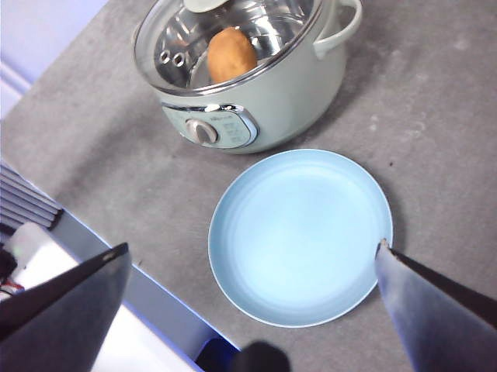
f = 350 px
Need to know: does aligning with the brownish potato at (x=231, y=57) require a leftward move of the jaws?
Yep

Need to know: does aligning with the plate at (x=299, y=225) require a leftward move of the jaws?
Nope

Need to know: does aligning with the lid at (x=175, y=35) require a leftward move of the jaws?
Yep

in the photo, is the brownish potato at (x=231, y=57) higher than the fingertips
Yep.

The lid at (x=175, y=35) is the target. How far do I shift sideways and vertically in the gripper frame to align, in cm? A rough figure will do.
The sideways and vertical offset from the gripper's axis to the lid at (x=175, y=35) is 11 cm to the left and 9 cm up.

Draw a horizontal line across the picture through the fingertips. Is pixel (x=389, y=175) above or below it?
In the picture, pixel (x=389, y=175) is above the fingertips.

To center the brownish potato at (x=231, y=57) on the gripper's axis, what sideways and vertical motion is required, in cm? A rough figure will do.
The gripper should go 3 cm to the left and 6 cm up.

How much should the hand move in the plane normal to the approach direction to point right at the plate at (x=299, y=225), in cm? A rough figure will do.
The sideways and vertical offset from the gripper's axis to the plate at (x=299, y=225) is 5 cm to the right and 11 cm down.

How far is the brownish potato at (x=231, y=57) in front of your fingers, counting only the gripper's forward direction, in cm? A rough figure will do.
Roughly 33 cm.

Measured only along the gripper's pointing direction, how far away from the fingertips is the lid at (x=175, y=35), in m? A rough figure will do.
Close to 0.41 m.

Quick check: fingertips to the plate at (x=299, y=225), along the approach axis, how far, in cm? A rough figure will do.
Something like 24 cm.

